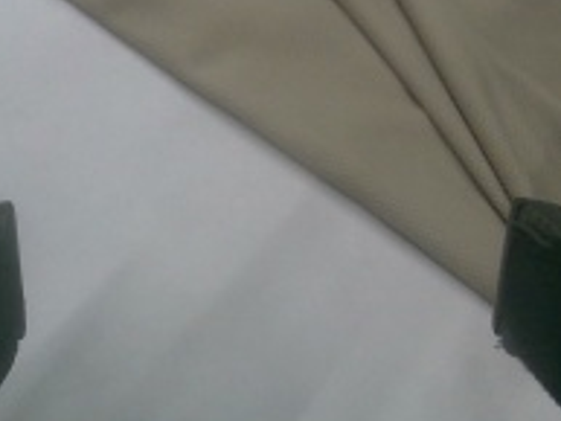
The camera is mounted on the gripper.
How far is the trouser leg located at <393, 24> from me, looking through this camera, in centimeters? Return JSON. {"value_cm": 18.9}
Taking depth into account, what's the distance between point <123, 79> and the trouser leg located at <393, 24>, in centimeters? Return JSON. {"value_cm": 8.2}
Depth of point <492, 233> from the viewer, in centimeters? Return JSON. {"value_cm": 16.1}
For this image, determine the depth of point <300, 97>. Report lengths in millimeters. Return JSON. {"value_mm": 168}
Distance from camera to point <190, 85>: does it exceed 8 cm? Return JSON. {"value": true}
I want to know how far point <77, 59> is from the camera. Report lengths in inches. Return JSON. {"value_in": 6.2}
